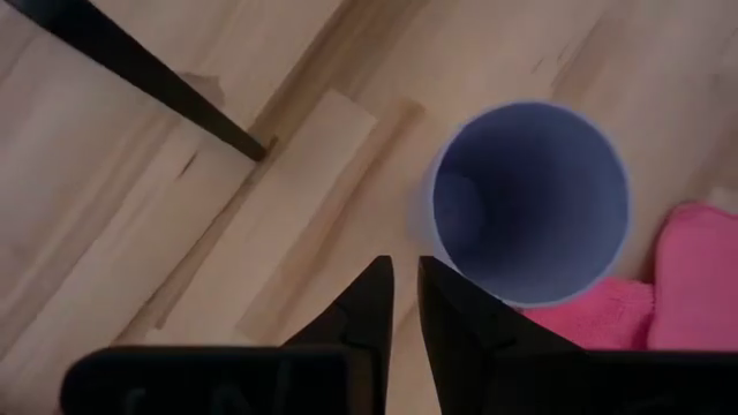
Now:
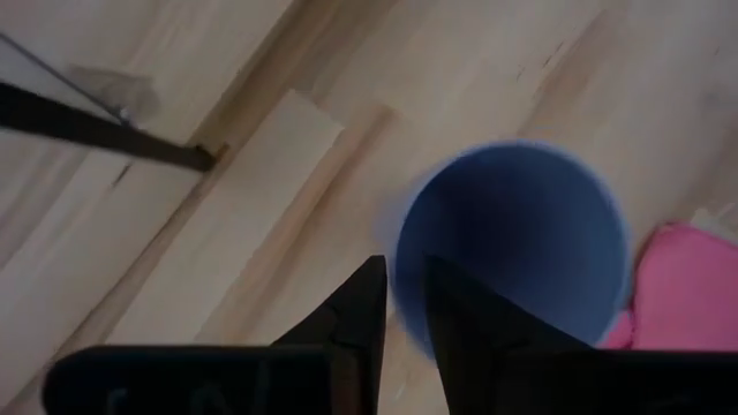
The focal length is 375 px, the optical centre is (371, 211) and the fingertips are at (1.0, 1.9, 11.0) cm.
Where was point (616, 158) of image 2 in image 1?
[629, 142]
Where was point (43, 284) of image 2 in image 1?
[120, 263]
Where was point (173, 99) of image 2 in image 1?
[236, 95]
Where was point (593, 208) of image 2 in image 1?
[606, 175]
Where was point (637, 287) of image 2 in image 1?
[656, 265]
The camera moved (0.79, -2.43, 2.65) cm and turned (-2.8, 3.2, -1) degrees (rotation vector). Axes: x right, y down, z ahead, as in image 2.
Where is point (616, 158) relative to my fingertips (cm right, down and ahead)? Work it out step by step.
Match in image 1: (629, 142)
Lens distortion: small
With the camera's turn undone = (629, 142) rotated by (2.8, -3.2, 1) degrees = (603, 130)
Shift in y = 130 − 158 = -28 px
Pixels from centre = 130 − 211 = -81 px
Depth = (focal length × move down − pixels from centre × move ahead) ÷ shift = (375 × (-2.43) − (-81) × 2.65) ÷ (-28) = (-911.25 − (-214.65)) ÷ (-28) = -696.6 ÷ (-28) = 24.9 cm
Right of the camera ≈ 16.5 cm
Down from the camera ≈ -3.5 cm
Offset = (right, down, depth) − fingertips = (16.5, -3.5, 24.9) − (1.0, 1.9, 11.0) = (15.5, -5.4, 13.9) cm
Between the fingers? no
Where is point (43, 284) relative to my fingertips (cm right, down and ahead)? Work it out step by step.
Match in image 1: (120, 263)
Lens distortion: small
With the camera's turn undone = (120, 263) rotated by (2.8, -3.2, 1) degrees = (89, 241)
Shift in x = 89 − 43 = 46 px
Pixels from centre = 89 − 371 = -282 px
Depth = (focal length × move right − pixels from centre × move ahead) ÷ shift = (375 × 0.79 − (-282) × 2.65) ÷ 46 = (296.25 − (-747.3)) ÷ 46 = 1043.55 ÷ 46 = 22.7 cm
Right of the camera ≈ -20.2 cm
Down from the camera ≈ 4.5 cm
Offset = (right, down, depth) − fingertips = (-20.2, 4.5, 22.7) − (1.0, 1.9, 11.0) = (-21.2, 2.6, 11.7) cm
Between the fingers? no
